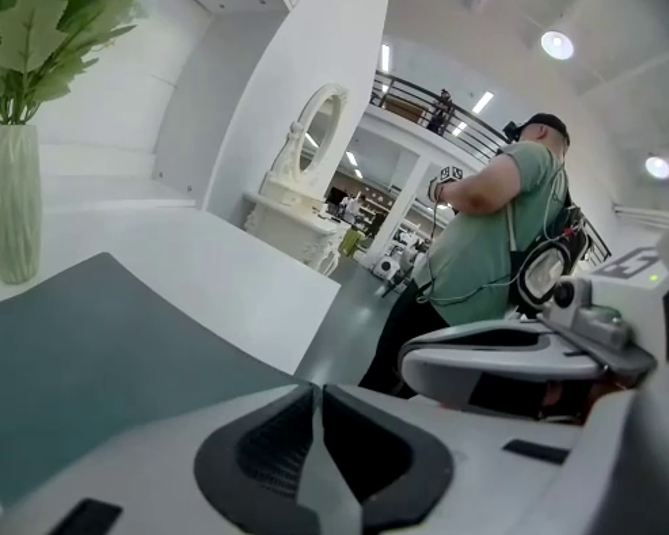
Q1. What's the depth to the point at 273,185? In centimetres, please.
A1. 104.4 cm

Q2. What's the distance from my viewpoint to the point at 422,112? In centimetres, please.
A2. 342.9 cm

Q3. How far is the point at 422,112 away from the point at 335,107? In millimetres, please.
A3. 3386 mm

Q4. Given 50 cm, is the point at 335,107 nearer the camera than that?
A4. no

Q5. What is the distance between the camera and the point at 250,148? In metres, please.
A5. 0.805 m

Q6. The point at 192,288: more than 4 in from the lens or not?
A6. yes

